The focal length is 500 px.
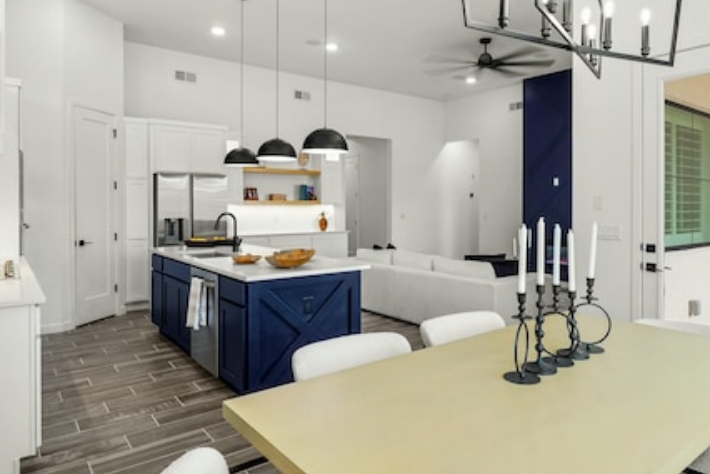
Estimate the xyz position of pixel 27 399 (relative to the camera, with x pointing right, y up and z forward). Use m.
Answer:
(-1.62, -0.80, 2.63)

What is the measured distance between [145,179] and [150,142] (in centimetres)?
48

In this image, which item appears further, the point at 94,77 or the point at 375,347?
the point at 94,77

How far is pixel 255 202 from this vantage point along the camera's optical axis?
7778 millimetres

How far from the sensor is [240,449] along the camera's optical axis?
9.46 feet

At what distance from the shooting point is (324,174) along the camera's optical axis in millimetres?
8465

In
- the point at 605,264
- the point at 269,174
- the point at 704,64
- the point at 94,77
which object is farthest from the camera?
the point at 269,174

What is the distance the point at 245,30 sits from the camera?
244 inches

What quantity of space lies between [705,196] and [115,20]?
6.36 m

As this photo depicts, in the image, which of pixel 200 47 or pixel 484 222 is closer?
pixel 200 47

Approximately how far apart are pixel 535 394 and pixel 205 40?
6.52m

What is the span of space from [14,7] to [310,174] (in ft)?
14.6

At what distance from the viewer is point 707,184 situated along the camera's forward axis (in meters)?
3.44

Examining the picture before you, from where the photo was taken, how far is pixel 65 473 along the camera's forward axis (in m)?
2.73

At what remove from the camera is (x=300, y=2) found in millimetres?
5304

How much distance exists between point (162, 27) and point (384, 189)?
16.1 ft

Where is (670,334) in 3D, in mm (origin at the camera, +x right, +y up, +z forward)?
(1423, -435, 2187)

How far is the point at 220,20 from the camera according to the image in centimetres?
589

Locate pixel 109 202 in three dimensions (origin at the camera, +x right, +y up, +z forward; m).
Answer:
(-2.90, 0.42, 6.05)

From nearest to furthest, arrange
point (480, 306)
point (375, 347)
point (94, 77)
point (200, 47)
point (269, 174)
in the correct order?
1. point (375, 347)
2. point (480, 306)
3. point (94, 77)
4. point (200, 47)
5. point (269, 174)

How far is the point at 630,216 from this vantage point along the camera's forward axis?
3.43 meters

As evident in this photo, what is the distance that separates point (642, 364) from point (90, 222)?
573 centimetres
